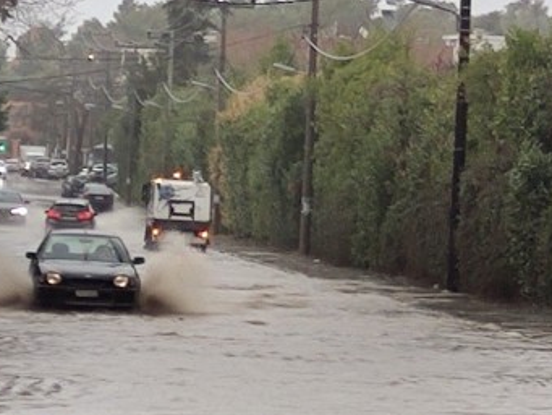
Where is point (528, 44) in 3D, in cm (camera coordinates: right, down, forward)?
(514, -332, 4559)

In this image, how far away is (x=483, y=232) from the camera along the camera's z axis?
46679 millimetres

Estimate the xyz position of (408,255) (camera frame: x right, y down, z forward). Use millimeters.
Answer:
(3194, 1153, 54091)

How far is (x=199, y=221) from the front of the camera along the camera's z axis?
7508 centimetres

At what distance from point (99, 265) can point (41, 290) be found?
107 centimetres

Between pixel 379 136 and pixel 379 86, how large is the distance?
3.03m

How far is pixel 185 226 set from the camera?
2965 inches

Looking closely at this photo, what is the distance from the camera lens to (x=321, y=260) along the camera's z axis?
66838 millimetres

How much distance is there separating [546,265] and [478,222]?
410 centimetres

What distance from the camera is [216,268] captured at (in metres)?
57.8

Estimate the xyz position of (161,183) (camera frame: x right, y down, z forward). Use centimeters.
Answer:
(-388, -80, 7671)

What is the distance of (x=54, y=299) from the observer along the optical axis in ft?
122

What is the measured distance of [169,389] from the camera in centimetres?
2356

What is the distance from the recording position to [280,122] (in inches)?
3124

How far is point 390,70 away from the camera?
6389cm
